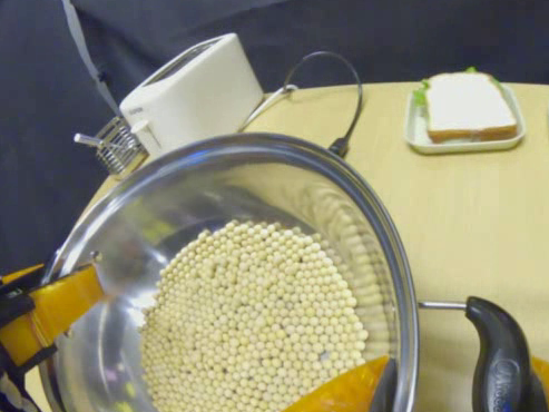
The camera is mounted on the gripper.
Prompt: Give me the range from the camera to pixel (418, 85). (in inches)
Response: 20 inches.

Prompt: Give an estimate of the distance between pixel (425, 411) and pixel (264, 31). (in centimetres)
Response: 73 centimetres.

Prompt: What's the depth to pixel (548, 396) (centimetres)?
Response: 7 centimetres.

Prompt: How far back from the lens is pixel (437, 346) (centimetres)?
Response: 24 centimetres.

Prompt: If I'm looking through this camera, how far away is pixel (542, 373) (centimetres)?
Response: 9 centimetres.

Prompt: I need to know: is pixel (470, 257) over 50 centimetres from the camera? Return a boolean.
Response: False

